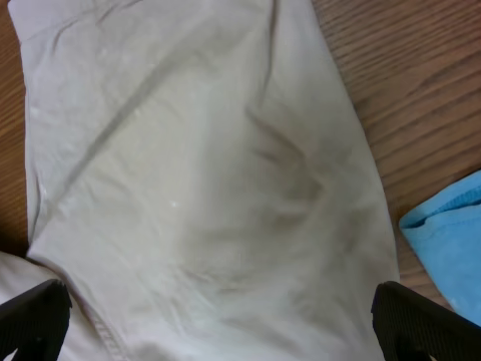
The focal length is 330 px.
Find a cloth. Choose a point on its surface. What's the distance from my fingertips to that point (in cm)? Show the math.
Where the fingertips would meet: at (219, 298), depth ≈ 9.5 cm
Cloth: at (210, 227), depth ≈ 24.6 cm
Ahead = object depth - fingertip depth = 24.6 - 9.5 = 15.1 cm
Right of the fingertips ≈ -0.7 cm
Down from the fingertips ≈ 0.1 cm
Straight-line distance = √(ahead² + right² + down²) = √(15.1² + (-0.7)² + 0.1²) = 15.1 cm
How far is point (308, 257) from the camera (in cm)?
23.4
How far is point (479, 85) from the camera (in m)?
0.191
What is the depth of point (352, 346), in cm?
24.0
